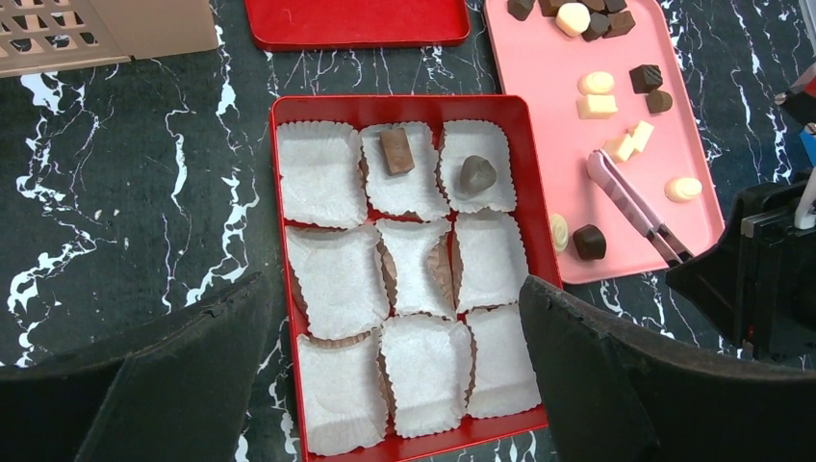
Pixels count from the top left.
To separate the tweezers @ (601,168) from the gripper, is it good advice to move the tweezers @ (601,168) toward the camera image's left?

no

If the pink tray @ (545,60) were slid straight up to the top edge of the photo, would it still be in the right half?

yes

